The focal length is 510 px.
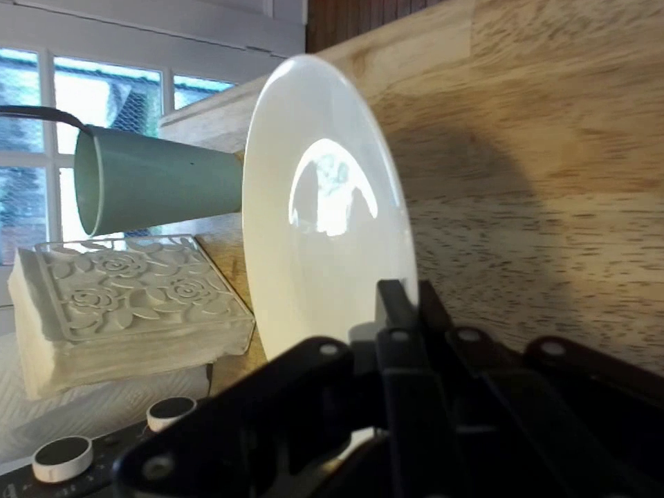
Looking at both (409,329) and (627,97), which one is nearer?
(409,329)

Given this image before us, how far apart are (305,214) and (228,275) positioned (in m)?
0.255

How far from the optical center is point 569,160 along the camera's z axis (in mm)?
230

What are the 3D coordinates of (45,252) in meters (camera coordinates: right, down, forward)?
(-0.257, 0.003, 0.446)

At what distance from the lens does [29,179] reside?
1.435m

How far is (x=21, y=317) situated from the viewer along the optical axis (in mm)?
393

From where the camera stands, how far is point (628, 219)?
0.698 ft

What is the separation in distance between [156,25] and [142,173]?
1.451 meters

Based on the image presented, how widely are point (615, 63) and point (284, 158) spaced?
15.1cm

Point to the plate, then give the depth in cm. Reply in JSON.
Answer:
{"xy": [318, 214], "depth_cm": 24.9}

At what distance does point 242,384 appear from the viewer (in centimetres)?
10.7

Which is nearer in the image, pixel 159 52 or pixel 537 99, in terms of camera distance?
pixel 537 99

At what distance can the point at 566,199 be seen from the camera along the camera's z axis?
9.11 inches

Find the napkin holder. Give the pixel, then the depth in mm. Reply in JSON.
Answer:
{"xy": [145, 291], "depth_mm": 436}

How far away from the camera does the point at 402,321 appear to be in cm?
13.7

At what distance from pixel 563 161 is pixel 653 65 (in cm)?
4.9

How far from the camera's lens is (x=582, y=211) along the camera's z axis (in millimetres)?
226

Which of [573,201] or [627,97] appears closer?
[627,97]

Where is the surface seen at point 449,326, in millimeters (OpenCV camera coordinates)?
(31, 21, 136)
